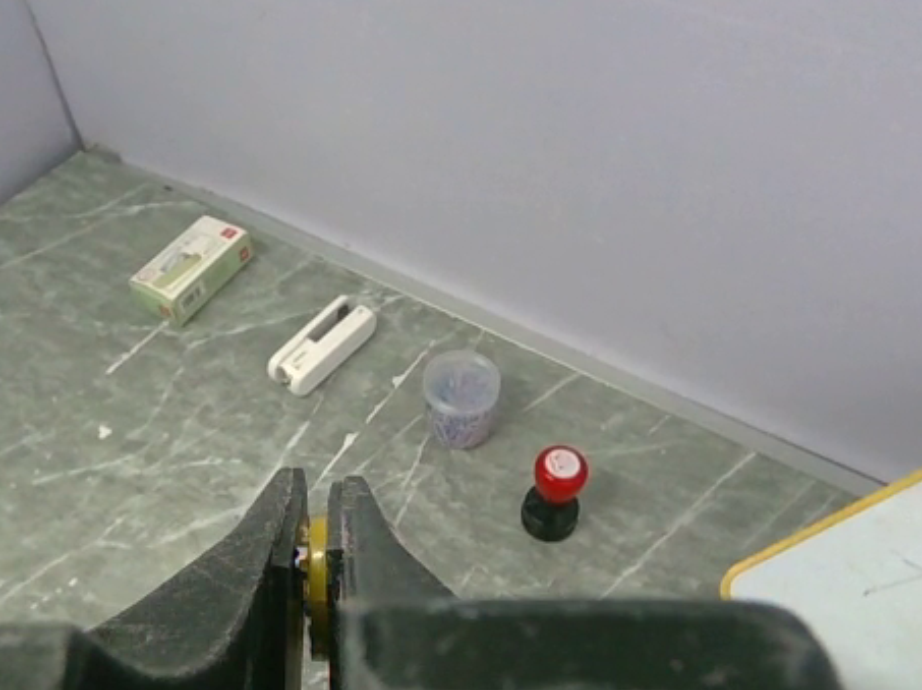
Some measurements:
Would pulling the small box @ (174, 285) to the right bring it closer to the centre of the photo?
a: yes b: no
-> a
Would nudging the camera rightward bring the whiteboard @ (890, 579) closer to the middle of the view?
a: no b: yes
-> b
